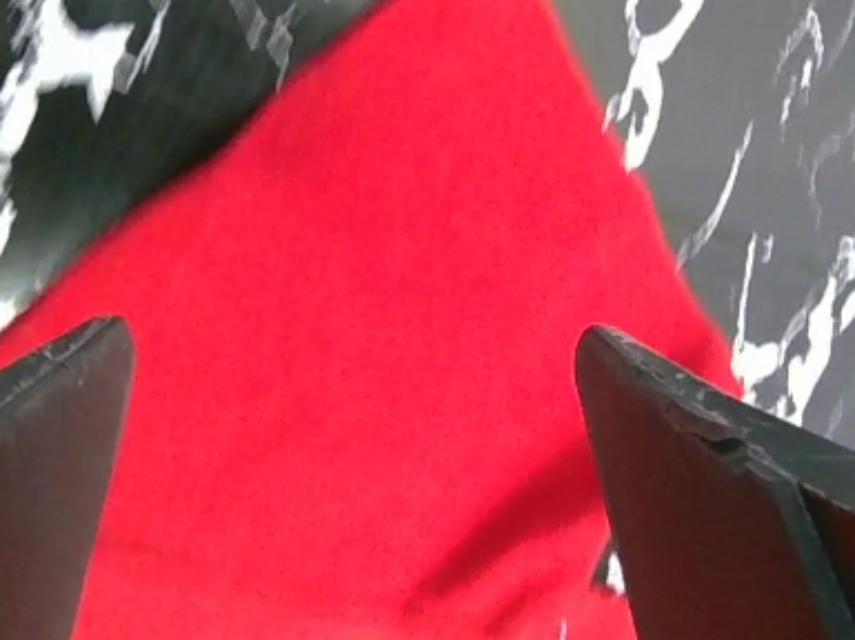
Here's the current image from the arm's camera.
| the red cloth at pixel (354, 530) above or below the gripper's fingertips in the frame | below |
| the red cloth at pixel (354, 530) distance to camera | 0.236 m |
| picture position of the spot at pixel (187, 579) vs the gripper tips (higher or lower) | lower |
